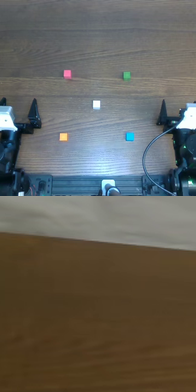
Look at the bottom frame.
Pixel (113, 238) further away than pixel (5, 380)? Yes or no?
yes
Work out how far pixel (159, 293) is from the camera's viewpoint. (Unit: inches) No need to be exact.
Approximately 20 inches.
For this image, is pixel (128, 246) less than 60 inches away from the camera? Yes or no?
yes
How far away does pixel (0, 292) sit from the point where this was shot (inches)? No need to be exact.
I'd say 19 inches.
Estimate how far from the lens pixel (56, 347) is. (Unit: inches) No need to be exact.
The depth is 16 inches.
